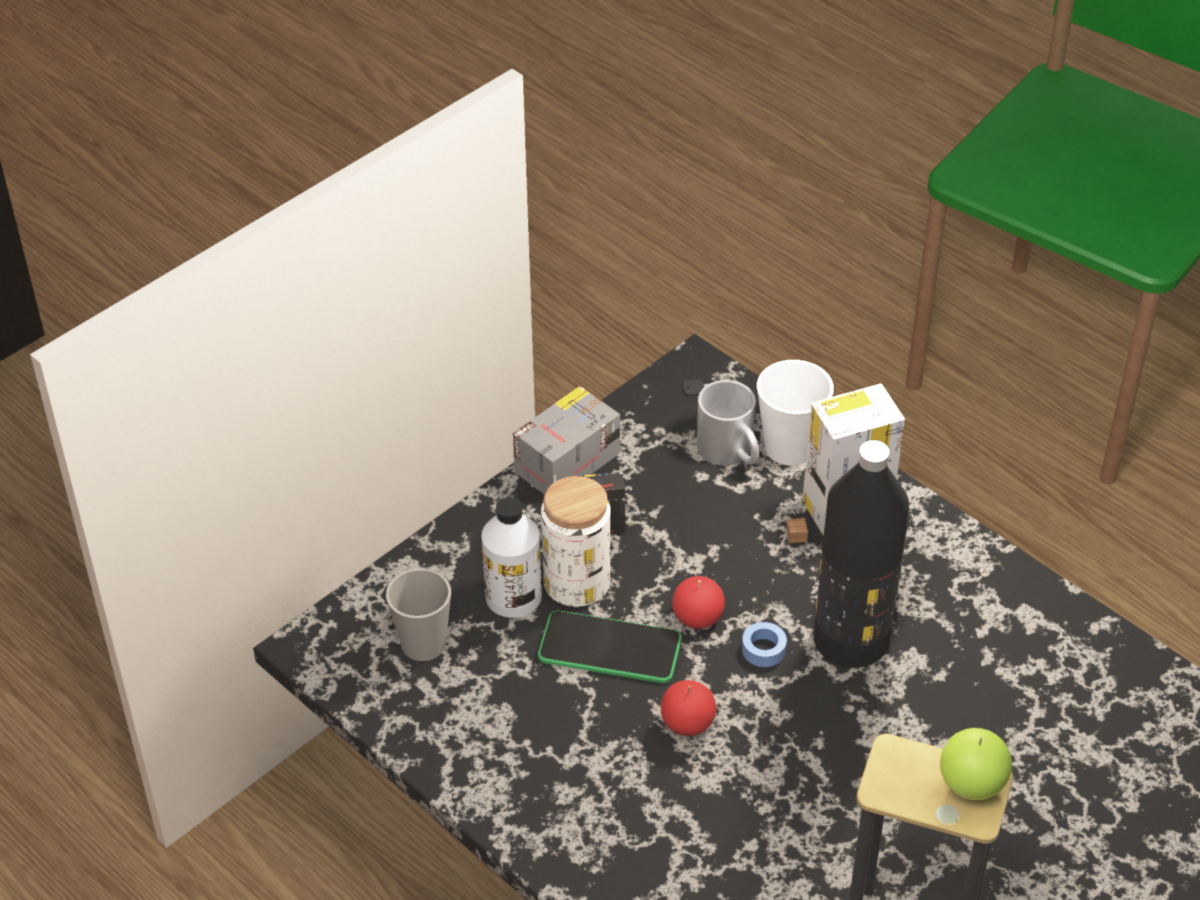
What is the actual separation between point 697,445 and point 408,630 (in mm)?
480

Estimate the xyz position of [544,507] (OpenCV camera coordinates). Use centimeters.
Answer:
(-6.3, 6.5, 250.5)

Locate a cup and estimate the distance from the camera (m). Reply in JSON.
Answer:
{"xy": [790, 407], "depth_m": 2.764}

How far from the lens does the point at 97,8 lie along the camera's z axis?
184.96 inches

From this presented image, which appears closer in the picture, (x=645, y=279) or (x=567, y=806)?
(x=567, y=806)

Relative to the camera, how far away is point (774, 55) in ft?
15.00

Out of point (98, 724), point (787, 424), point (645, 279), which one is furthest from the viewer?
point (645, 279)

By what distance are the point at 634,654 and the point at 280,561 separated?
0.73 m

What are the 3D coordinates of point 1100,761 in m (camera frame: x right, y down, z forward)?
(0.549, 0.341, 2.435)

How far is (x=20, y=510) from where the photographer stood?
3708 millimetres

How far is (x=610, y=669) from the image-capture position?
2.52 m

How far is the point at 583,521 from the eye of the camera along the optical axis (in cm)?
248.3

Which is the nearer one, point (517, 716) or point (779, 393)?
point (517, 716)

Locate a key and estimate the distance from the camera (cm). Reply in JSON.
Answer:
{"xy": [693, 387], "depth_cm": 283.5}

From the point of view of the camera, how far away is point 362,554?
321.9 centimetres

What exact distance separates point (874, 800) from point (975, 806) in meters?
0.09

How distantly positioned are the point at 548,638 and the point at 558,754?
158 mm

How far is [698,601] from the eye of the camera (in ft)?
8.29

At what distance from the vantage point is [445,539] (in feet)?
8.74
